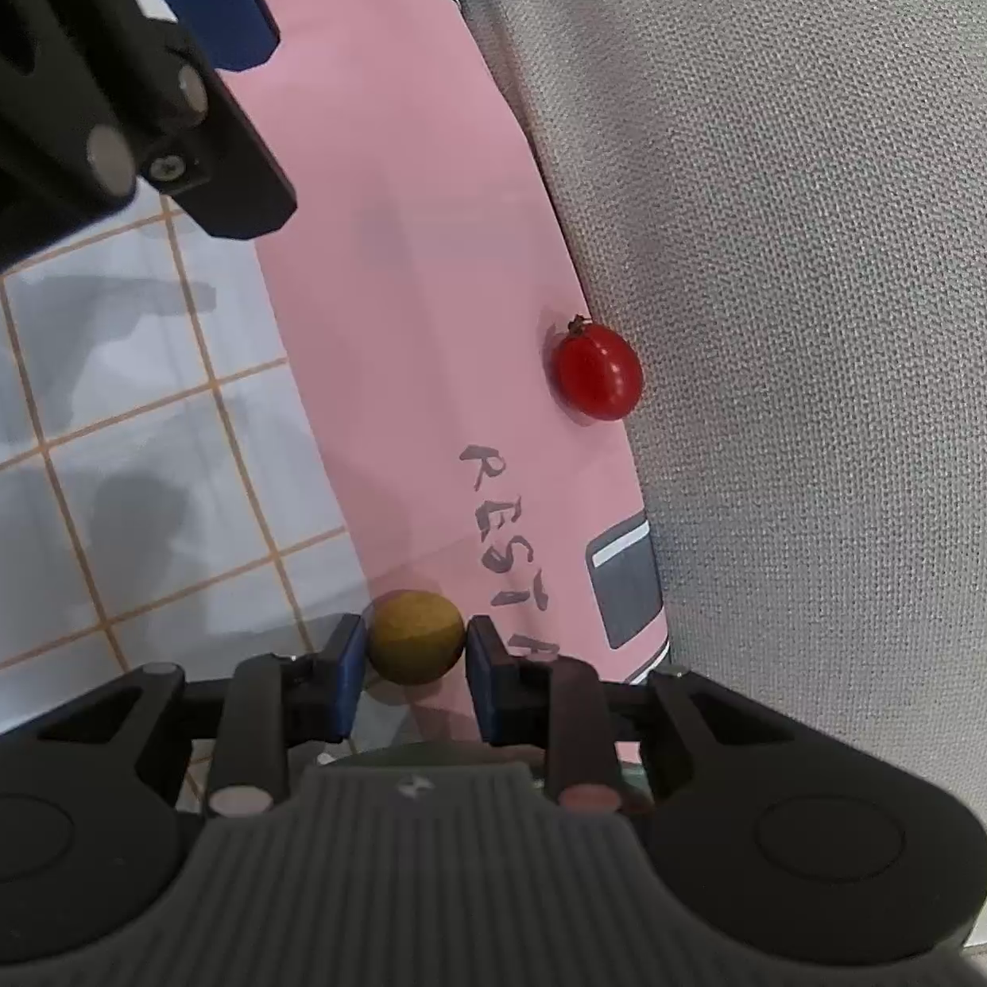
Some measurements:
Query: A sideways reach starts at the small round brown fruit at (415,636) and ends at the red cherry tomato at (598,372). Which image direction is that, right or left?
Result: right
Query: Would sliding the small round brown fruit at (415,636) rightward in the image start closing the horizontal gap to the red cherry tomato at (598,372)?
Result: yes
